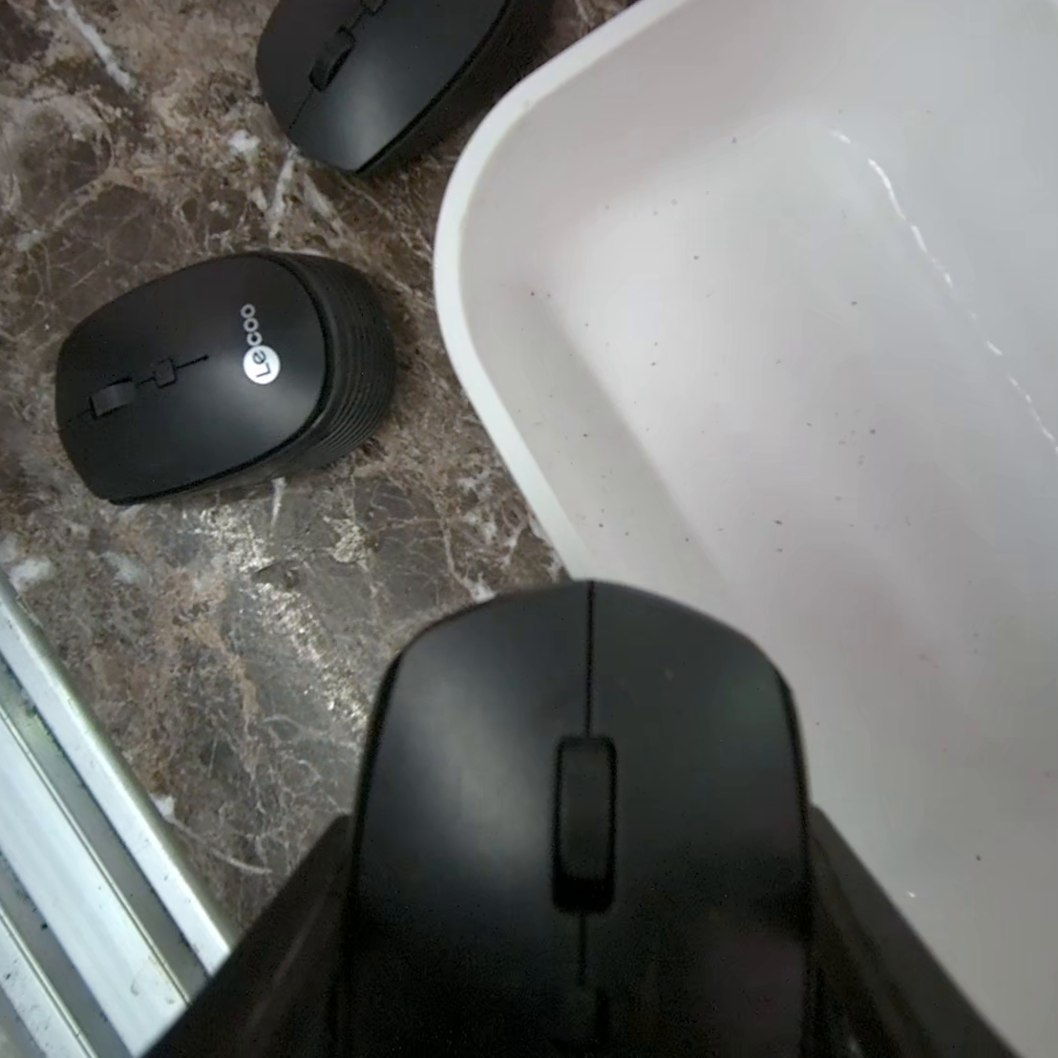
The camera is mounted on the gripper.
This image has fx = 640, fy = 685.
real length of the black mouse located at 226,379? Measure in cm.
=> 9.8cm
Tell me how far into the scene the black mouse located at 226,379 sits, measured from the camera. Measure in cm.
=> 17.3cm
